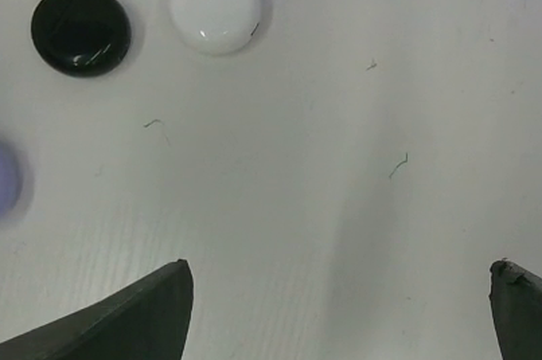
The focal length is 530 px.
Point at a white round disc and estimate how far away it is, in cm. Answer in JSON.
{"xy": [217, 8], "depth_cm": 27.1}
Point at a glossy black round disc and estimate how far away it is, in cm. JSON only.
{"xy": [80, 26], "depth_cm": 26.6}
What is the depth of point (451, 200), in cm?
28.8
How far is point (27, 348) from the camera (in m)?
0.085
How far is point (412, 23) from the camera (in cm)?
29.8
